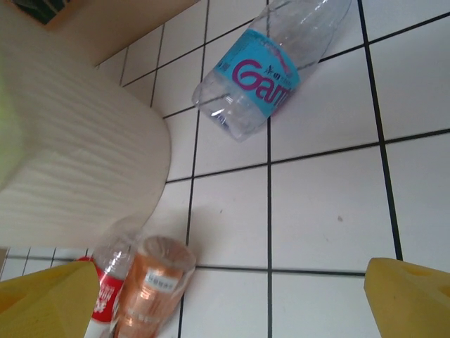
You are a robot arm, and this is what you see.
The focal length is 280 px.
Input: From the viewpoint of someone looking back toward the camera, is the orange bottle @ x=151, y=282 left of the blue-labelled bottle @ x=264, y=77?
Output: No
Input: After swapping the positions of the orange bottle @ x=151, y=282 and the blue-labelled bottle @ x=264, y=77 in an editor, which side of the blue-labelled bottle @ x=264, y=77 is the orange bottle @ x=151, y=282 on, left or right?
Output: Right
